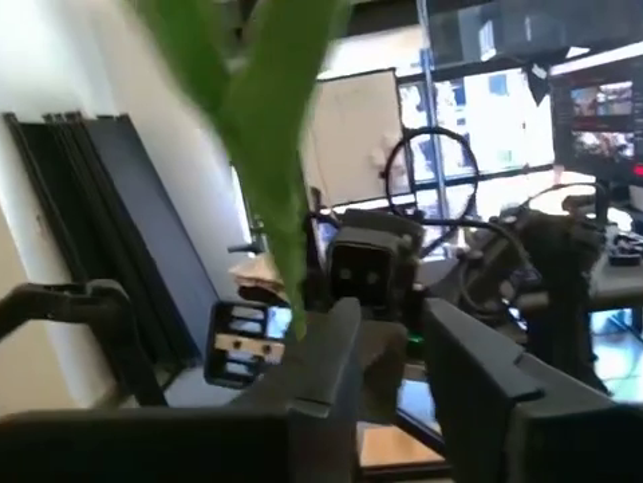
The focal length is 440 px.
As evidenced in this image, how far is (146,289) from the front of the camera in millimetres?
3057

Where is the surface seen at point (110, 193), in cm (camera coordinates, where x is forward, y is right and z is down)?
(292.7, -135.5, -30.7)

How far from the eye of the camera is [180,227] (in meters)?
3.476

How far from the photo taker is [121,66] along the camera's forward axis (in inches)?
132.29

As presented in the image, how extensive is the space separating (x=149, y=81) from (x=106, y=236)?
1.239 m

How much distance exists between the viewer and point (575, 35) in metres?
3.157

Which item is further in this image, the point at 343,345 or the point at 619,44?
the point at 619,44

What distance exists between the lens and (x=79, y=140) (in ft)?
9.509

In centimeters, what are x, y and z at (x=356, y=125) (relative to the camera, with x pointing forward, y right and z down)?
(311.3, 26.1, -83.0)

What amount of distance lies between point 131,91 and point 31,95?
2.217 ft

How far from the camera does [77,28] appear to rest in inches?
130.51

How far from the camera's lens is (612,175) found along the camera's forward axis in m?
1.032

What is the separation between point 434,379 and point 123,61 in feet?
12.574

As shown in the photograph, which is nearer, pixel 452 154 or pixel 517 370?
pixel 517 370

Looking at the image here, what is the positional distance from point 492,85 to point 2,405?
405.7cm

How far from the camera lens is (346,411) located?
0.074m

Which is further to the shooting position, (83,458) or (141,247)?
(141,247)
